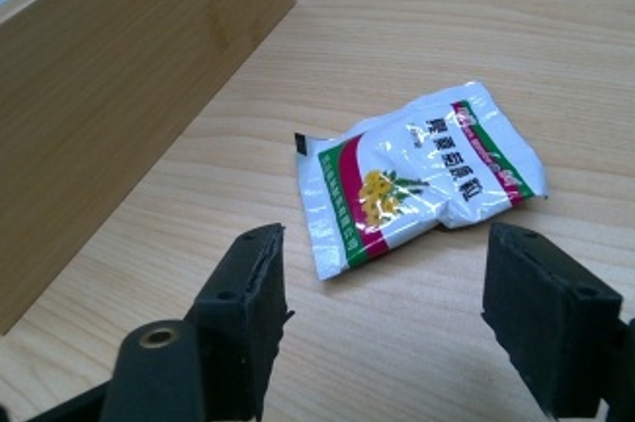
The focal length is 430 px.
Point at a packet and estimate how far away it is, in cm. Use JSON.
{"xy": [430, 165], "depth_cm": 15.0}
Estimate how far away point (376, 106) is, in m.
0.190
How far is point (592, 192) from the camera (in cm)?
14.3
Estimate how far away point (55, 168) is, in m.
0.153
